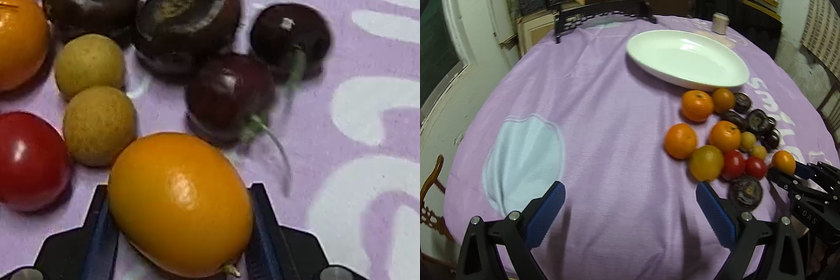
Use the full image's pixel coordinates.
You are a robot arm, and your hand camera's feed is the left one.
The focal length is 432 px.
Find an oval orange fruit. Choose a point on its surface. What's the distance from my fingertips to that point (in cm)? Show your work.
Where the fingertips would meet: at (187, 207), depth ≈ 12.9 cm
Oval orange fruit: at (181, 214), depth ≈ 9.5 cm
Ahead = object depth - fingertip depth = 9.5 - 12.9 = -3.4 cm
Right of the fingertips ≈ -0.2 cm
Down from the fingertips ≈ -0.8 cm
Straight-line distance = sqrt(ahead^2 + right^2 + down^2) = sqrt((-3.4)^2 + (-0.2)^2 + (-0.8)^2) = 3.5 cm
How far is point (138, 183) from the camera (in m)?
0.102
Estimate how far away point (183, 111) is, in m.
0.152
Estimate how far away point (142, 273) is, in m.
0.117
